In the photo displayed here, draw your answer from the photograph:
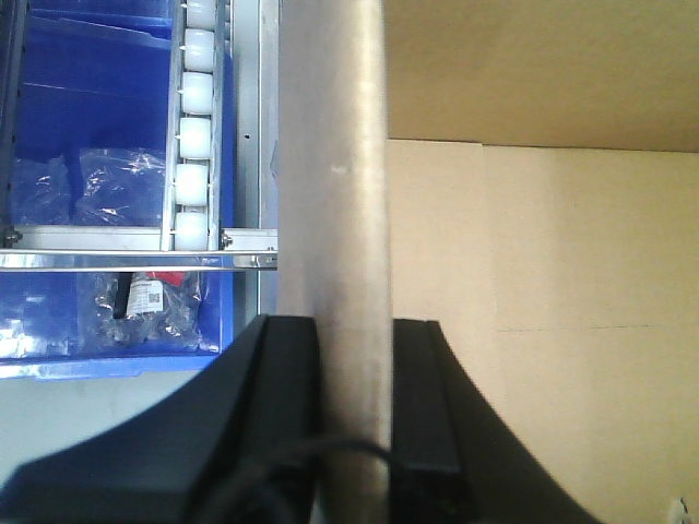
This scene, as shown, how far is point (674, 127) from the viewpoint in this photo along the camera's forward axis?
33.5cm

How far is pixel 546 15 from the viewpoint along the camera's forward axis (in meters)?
0.226

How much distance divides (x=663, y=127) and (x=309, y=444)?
345 mm

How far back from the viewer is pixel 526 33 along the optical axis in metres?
0.238

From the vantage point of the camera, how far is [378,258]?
0.093 metres

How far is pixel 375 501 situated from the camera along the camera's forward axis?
85 millimetres

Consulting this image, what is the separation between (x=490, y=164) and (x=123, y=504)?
33.4cm

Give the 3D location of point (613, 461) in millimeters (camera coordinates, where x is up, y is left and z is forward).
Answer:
(-137, -169, 328)

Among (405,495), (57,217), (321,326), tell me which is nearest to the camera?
(405,495)

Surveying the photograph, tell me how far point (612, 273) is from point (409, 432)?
1.074ft

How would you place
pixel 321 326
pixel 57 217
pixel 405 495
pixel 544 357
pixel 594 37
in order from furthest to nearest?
1. pixel 57 217
2. pixel 544 357
3. pixel 594 37
4. pixel 321 326
5. pixel 405 495

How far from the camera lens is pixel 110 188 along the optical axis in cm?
85.4

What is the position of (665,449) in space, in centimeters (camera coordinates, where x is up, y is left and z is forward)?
(-13.1, -20.4, 33.2)

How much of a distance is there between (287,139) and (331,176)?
0.174ft

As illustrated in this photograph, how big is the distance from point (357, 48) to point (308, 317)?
54 millimetres

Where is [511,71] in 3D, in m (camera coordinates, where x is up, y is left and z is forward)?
(0.084, -0.088, 0.270)

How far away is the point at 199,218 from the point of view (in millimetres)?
397

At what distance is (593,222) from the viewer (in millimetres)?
362

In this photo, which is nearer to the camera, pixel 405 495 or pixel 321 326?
pixel 405 495

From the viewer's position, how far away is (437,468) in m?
0.069

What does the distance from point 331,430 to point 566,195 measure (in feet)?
1.052

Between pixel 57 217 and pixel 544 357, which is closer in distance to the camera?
pixel 544 357

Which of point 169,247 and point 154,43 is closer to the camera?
point 169,247
